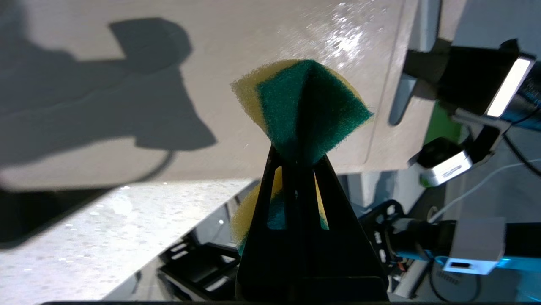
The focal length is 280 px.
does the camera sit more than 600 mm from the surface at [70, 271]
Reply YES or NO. NO
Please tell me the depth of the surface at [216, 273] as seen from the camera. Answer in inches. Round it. Estimated at 29 in.
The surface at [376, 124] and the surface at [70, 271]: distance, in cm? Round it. Straight line: 32 cm.
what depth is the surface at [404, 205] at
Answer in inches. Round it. Looks like 32 in.
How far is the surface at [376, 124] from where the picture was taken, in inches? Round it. 10 in, roughly.
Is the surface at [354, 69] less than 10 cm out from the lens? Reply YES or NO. NO
